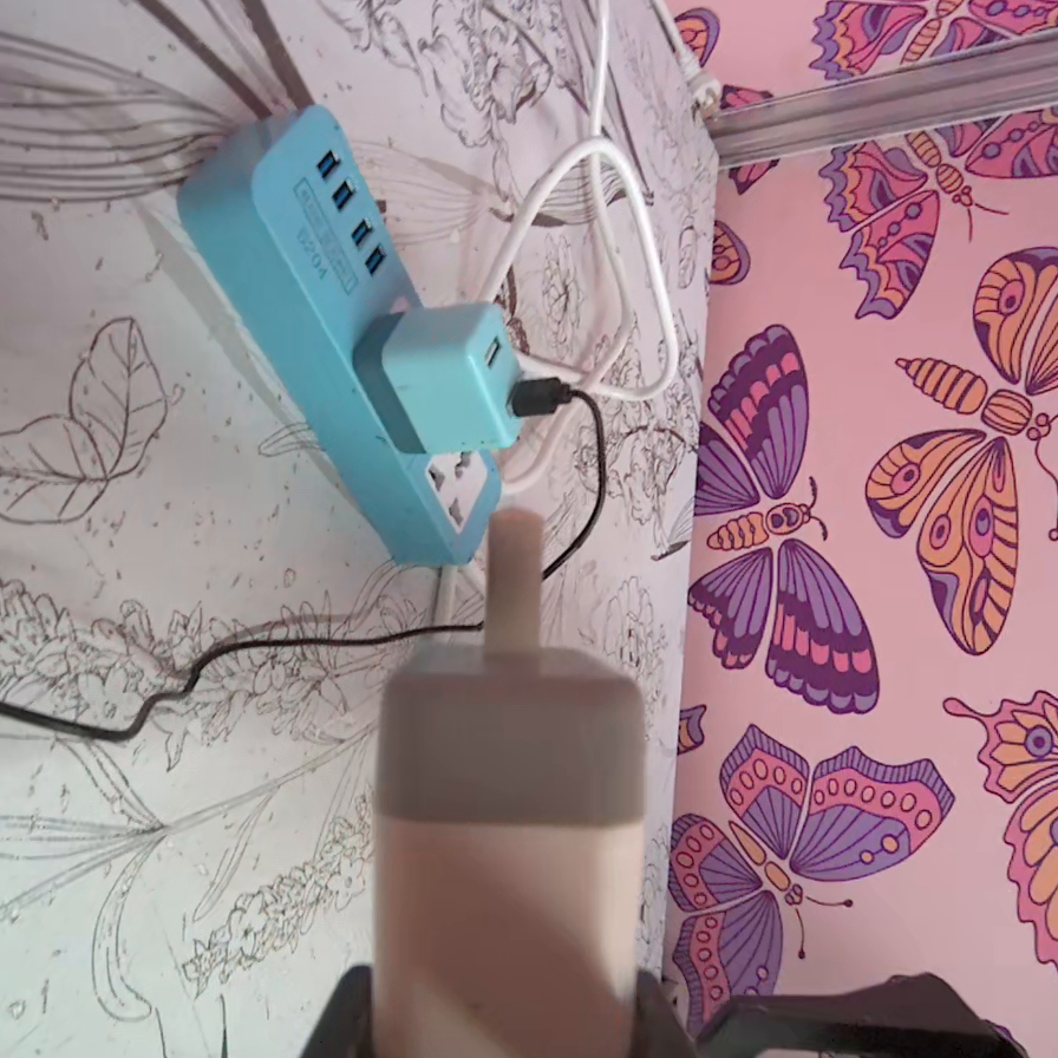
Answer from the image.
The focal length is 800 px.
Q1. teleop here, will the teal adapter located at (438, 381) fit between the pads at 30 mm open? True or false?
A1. false

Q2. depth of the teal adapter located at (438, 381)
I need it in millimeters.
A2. The depth is 247 mm.

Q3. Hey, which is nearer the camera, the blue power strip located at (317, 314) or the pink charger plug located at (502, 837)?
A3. The pink charger plug, by the look of it.

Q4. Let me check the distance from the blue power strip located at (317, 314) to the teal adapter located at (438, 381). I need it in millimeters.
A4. I get 41 mm.

